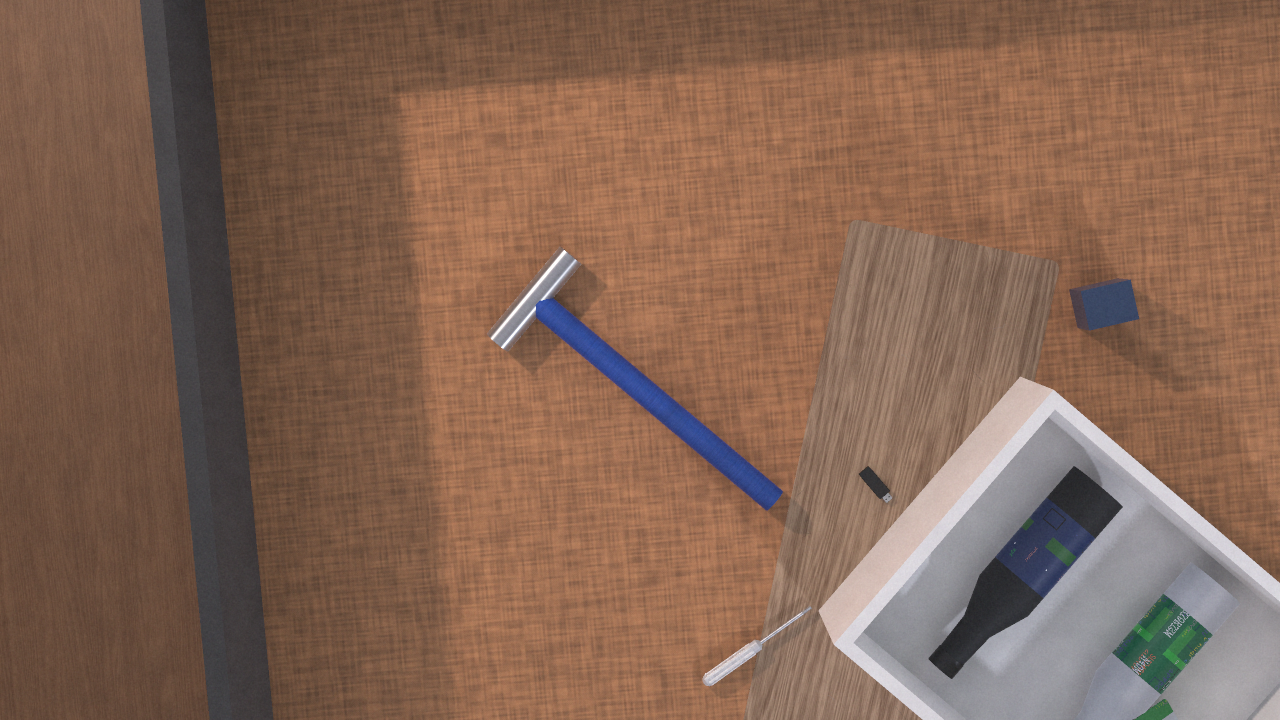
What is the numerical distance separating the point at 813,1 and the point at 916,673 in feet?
2.159

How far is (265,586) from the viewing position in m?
2.088

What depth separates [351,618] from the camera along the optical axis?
2.089m

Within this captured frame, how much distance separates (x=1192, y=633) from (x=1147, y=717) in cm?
9.5

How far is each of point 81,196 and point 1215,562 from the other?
1619 millimetres

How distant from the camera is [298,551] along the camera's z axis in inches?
82.10

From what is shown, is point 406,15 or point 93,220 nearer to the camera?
point 406,15

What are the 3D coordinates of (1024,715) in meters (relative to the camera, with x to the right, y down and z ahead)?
(0.375, 0.347, 2.090)

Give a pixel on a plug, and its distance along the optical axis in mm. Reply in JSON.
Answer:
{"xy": [875, 484], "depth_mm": 2074}

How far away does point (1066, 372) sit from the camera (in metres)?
2.073

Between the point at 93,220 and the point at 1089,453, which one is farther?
the point at 93,220

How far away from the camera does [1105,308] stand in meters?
2.013

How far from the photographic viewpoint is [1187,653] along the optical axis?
2030mm

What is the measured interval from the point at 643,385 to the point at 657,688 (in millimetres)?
300

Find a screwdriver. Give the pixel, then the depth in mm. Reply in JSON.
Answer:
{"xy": [743, 654], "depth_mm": 2078}

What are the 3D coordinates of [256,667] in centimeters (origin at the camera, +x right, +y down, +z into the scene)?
(-36.4, 29.2, 203.3)

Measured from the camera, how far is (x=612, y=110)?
2059 mm

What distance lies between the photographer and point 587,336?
80.63 inches

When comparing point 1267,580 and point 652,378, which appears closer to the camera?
point 1267,580
